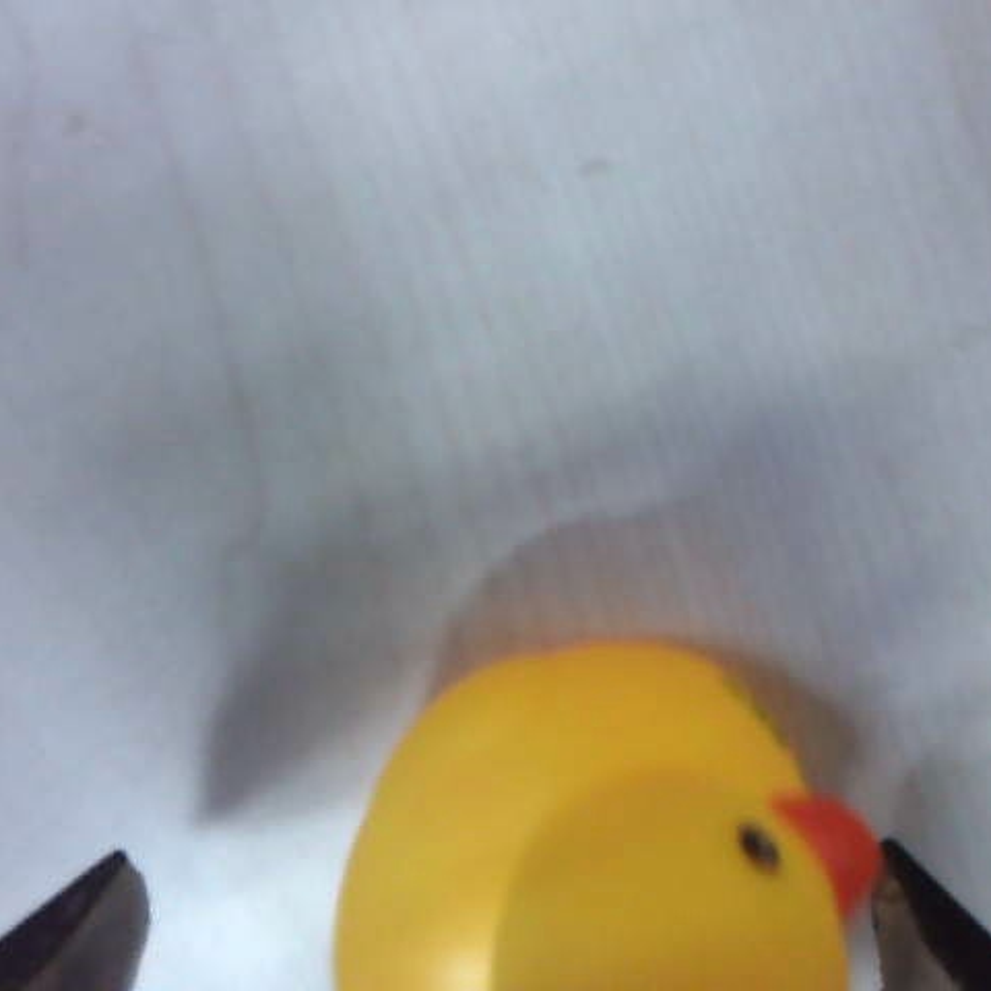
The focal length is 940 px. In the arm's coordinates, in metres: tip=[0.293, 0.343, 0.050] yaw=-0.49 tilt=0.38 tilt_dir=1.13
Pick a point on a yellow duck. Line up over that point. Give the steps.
Yellow duck: pixel (593, 820)
Spot straight below the gripper: (514, 857)
Offset right in the image ~ 0.009 m
Offset up in the image ~ 0.013 m
Image right, in the arm's axes = (cos(yaw), sin(yaw)) = (cos(-0.49), sin(-0.49)) = (0.882, -0.471)
Image up, in the arm's axes = (-sin(yaw), cos(yaw)) = (0.471, 0.882)
Move = offset right * image right + offset up * image up = 0.009 * (0.882, -0.471) + 0.013 * (0.471, 0.882) = (0.014, 0.007) m
Target = tip + move = (0.293, 0.343) + (0.014, 0.007) = (0.307, 0.350) m
Distance to move = sqrt(0.014**2 + 0.007**2) = 0.016 m
Lined up before moving (within 0.02 m)? 0.016 < 0.02, so yes
